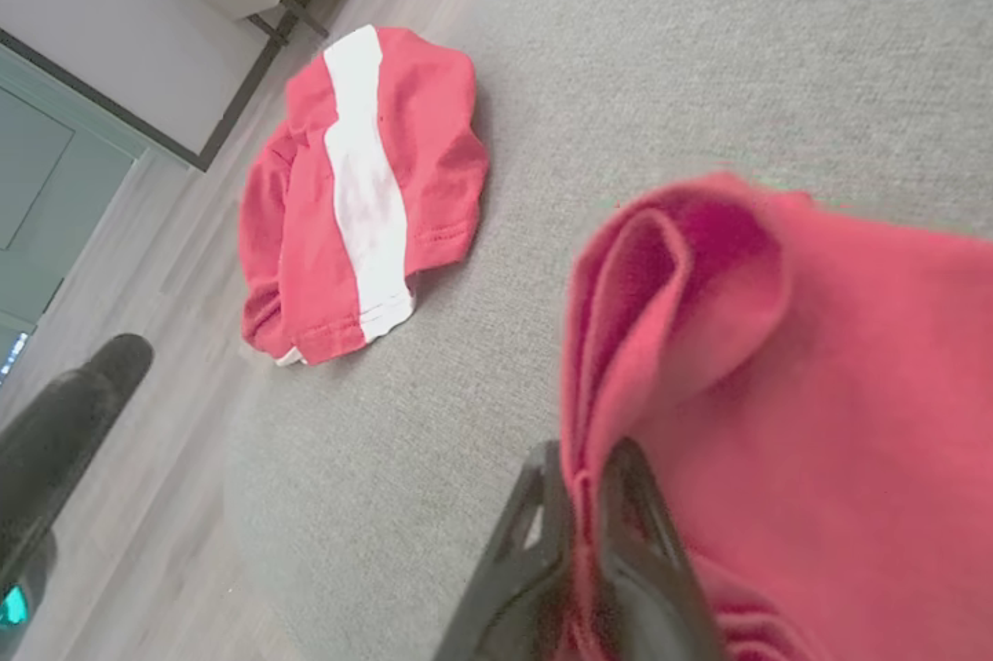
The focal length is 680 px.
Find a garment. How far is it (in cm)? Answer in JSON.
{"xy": [358, 211], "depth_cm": 34.8}
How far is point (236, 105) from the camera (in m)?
2.102
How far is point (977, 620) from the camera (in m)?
0.120
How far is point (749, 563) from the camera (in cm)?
13.7
